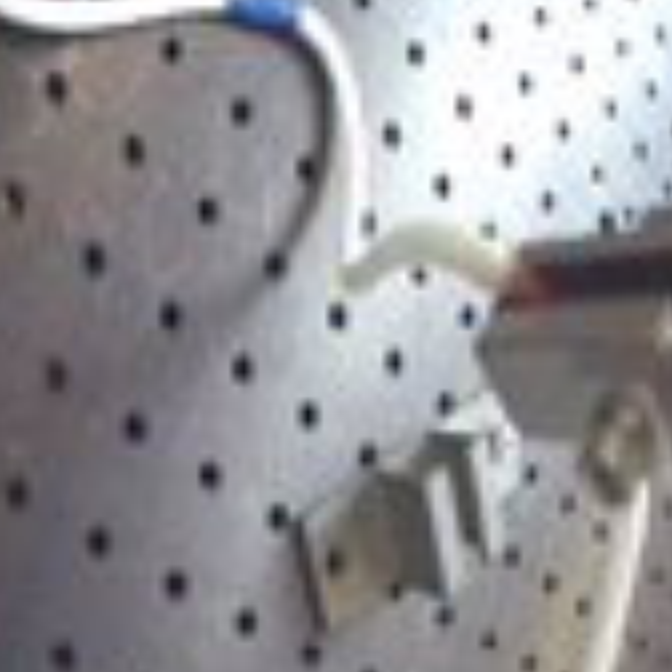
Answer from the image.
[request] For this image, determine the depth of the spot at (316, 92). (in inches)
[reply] It's 10.0 in away.
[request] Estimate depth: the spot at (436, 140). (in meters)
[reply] It's 0.284 m away.
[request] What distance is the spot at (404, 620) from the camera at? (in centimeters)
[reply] I'd estimate 27.7 cm.
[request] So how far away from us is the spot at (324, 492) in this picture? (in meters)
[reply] The spot at (324, 492) sits about 0.257 m away.
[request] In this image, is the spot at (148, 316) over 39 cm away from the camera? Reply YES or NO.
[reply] NO
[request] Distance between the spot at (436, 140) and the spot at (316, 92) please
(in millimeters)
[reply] roughly 50 mm
